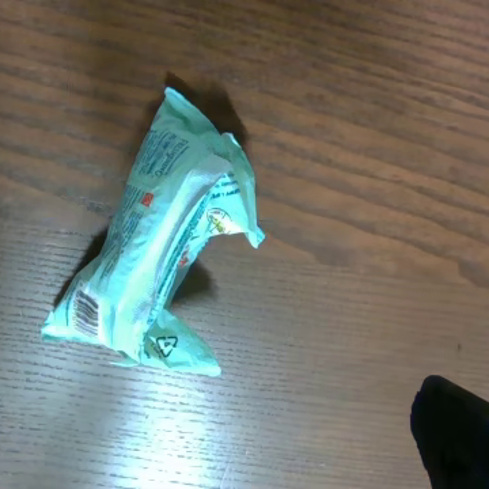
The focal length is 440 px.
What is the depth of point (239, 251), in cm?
22.1
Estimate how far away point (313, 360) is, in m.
0.24
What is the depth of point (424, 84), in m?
0.21
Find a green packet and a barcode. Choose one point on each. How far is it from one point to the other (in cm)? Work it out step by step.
Green packet: at (189, 190), depth ≈ 16.8 cm
Barcode: at (86, 304), depth ≈ 18.2 cm
Gap in the image plane ≈ 6.2 cm
Depth gap = 18.2 − 16.8 = 1.4 cm
Distance = √(gap in the image plane² + depth gap²) = √(6.2² + 1.4²) = 6.4 cm
